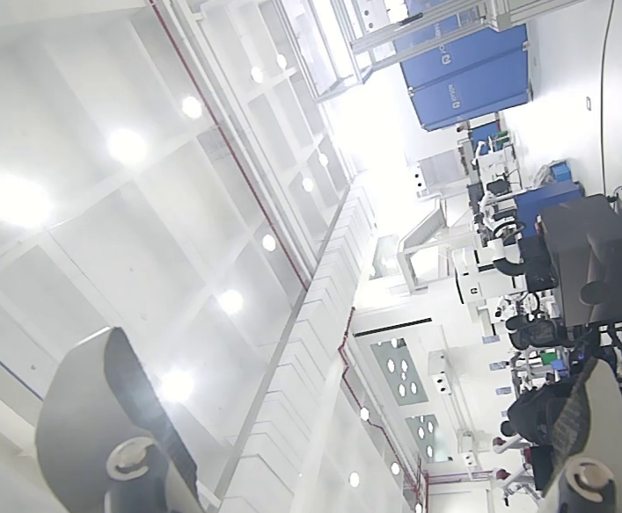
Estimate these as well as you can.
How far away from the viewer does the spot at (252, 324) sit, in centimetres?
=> 611.8
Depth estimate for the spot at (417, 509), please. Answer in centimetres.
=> 683.4
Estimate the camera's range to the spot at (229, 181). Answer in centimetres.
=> 639.2
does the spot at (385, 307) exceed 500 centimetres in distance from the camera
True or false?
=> true
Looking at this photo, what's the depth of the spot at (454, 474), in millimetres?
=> 6763
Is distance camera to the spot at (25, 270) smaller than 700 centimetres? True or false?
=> true
